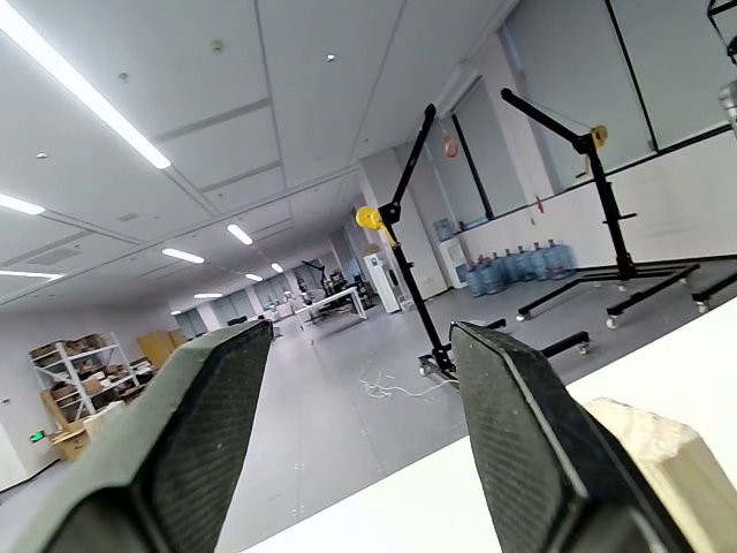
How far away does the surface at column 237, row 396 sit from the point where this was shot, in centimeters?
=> 7.6 centimeters
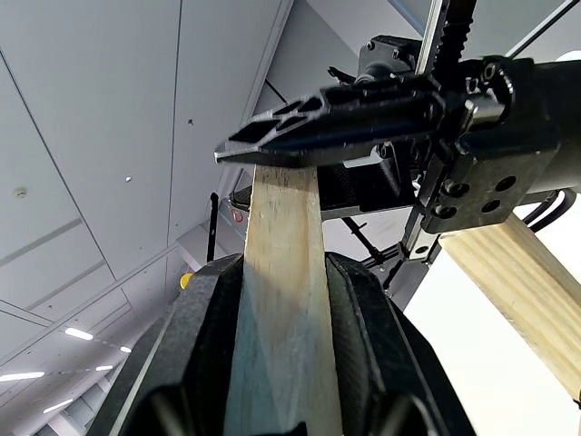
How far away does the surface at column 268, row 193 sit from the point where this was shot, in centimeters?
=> 10.2 centimeters
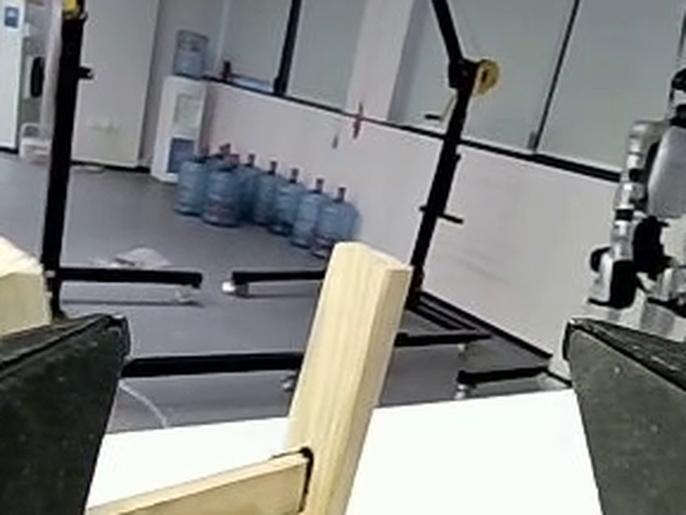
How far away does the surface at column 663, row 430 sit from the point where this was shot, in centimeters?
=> 7.3 centimeters
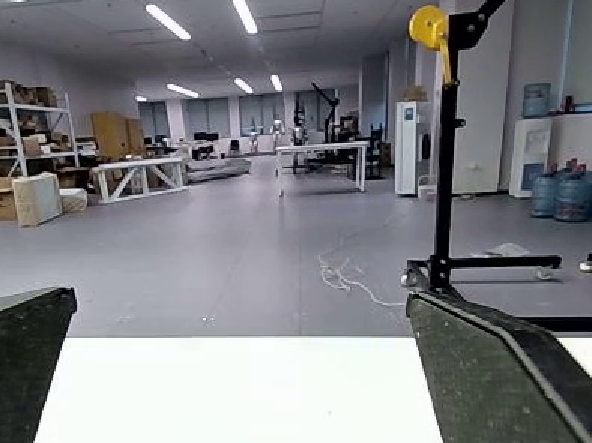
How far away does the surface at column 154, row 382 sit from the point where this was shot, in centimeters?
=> 37.5 centimeters
